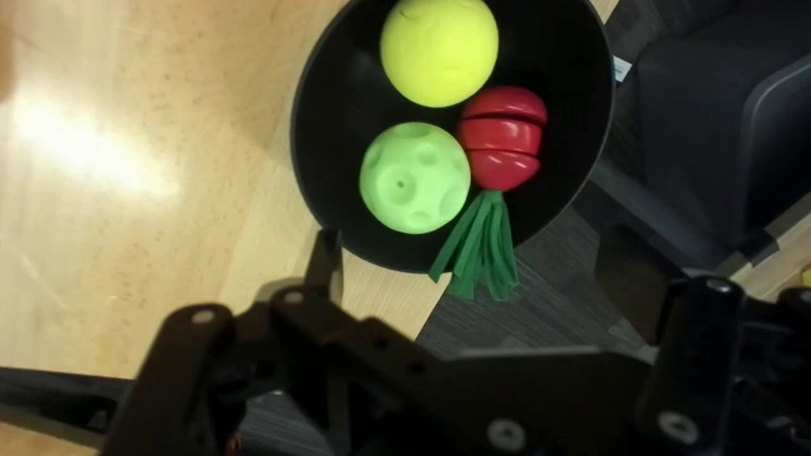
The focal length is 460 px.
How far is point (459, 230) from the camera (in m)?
0.282
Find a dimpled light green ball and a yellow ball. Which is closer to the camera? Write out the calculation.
Dimpled light green ball: pixel (415, 179), depth: about 24.2 cm
Yellow ball: pixel (440, 53), depth: about 21.7 cm
Comparison: 21.7 < 24.2
Closer: yellow ball
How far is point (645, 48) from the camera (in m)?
1.282
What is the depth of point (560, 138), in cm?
28.3
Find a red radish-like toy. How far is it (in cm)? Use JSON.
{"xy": [500, 137], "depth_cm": 25.8}
